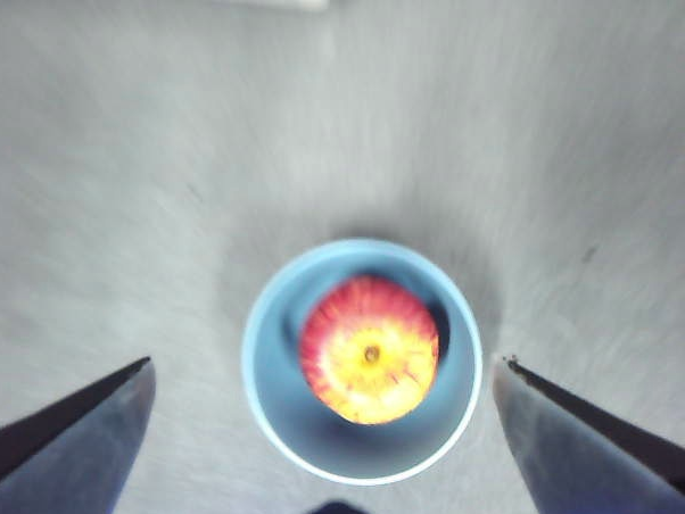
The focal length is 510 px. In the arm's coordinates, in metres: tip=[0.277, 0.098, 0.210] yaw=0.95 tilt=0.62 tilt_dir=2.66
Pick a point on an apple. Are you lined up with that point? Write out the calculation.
Apple: pixel (370, 340)
Going straight down, the gripper lands at: (352, 384)
Offset right in the image ≈ 0.010 m
Offset up in the image ≈ 0.023 m
Image right, in the arm's axes = (cos(yaw), sin(yaw)) = (cos(0.95), sin(0.95)) = (0.582, 0.813)
Image up, in the arm's axes = (-sin(yaw), cos(yaw)) = (-0.813, 0.582)
Move = offset right × image right + offset up × image up = 0.010 × (0.582, 0.813) + 0.023 × (-0.813, 0.582) = (-0.013, 0.022) m
Target = tip + move = (0.277, 0.098) + (-0.013, 0.022) = (0.264, 0.120) m
Length of the move = √((-0.013)² + 0.022²) = 0.026 m
Lined up (within 0.02 m)? 0.026 ≥ 0.02, so no
